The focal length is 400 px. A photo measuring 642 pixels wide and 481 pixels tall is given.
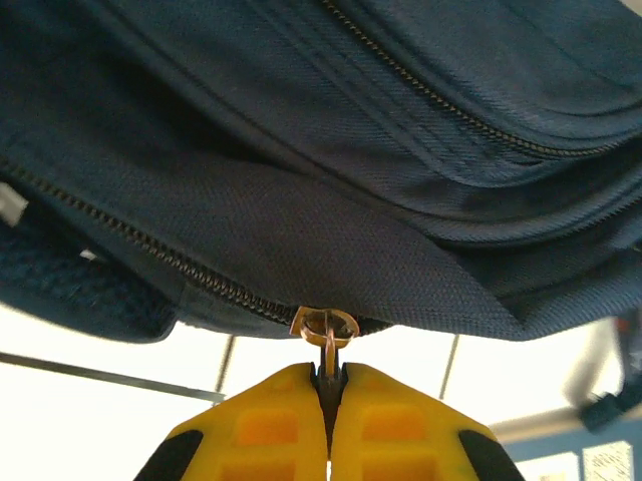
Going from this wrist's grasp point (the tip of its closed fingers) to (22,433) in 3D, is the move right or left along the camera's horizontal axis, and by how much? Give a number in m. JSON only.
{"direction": "left", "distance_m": 0.112}

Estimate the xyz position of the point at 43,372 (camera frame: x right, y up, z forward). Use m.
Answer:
(-0.103, -0.048, 0.147)

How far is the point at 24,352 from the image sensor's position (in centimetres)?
14.5

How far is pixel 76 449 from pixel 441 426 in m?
0.15

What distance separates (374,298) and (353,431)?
40 mm

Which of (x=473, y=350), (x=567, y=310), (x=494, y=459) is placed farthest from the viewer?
(x=473, y=350)

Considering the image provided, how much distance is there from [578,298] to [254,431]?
0.10 m

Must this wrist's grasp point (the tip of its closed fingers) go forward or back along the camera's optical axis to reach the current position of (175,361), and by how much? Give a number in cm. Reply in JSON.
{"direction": "forward", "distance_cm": 6.2}

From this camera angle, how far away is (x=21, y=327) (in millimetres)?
145

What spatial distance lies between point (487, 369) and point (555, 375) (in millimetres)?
39

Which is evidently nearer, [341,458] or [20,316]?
[341,458]

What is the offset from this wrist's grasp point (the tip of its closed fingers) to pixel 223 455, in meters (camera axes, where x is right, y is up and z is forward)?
(-0.015, 0.003, -0.036)

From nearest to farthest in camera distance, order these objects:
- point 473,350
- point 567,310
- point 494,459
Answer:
point 494,459 < point 567,310 < point 473,350

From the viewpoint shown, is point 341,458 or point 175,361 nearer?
point 341,458

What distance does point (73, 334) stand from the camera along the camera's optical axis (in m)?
0.15

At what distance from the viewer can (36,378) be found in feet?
0.48

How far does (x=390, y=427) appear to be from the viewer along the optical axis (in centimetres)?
7.2

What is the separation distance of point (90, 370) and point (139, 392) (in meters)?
0.02

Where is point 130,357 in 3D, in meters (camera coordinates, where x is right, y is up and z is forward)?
(-0.073, -0.044, 0.153)

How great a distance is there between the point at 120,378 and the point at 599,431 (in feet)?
0.72

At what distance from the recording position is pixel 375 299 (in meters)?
0.10

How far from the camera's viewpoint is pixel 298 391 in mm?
77

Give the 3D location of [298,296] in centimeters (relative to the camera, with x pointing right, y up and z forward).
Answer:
(-0.5, -1.3, 9.9)

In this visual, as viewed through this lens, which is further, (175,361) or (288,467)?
(175,361)

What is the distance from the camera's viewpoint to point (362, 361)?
17.3 centimetres

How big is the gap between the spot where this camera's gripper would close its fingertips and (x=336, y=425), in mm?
29

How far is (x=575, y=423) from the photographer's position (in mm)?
195
